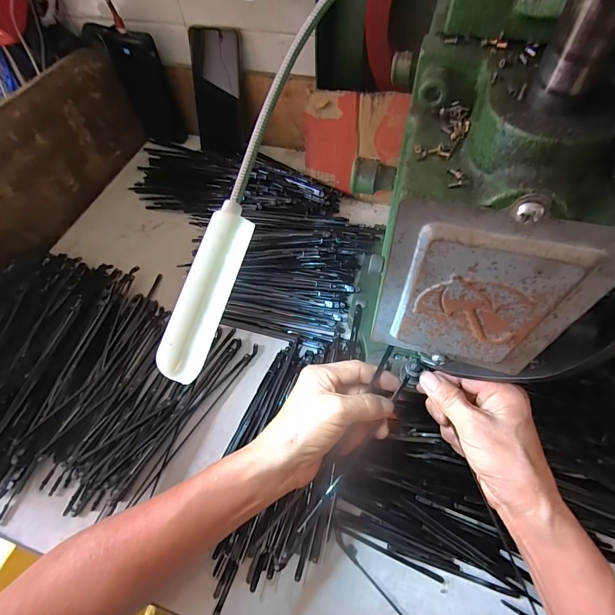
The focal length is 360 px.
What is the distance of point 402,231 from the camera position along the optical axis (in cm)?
15.1

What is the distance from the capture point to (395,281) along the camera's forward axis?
0.180 metres

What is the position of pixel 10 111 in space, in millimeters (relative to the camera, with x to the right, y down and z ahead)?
(-343, -227, 415)

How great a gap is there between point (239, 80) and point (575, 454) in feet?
1.982

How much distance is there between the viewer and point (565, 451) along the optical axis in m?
0.318

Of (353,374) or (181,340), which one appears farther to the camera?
(353,374)

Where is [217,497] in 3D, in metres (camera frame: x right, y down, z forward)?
(-0.060, 0.126, 0.238)

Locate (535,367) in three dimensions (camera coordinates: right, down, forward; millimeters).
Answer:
(159, 42, 250)

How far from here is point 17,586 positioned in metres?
0.230

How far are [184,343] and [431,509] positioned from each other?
0.260m

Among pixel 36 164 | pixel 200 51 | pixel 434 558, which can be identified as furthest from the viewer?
pixel 200 51

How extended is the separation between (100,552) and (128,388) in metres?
0.169

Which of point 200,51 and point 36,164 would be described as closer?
point 36,164

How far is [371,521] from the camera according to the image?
0.301 metres

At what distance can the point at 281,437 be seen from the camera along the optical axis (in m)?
0.245

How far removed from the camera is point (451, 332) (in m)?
0.194

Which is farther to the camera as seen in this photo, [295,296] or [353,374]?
[295,296]

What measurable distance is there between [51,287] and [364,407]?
37.9cm

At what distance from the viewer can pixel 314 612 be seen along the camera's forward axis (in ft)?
0.902

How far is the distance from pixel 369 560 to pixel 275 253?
31.8cm

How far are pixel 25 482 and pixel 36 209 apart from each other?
0.339 meters

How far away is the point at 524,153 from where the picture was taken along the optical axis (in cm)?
12.0

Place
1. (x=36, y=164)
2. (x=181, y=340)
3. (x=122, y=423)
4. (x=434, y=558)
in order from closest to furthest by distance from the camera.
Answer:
1. (x=181, y=340)
2. (x=434, y=558)
3. (x=122, y=423)
4. (x=36, y=164)
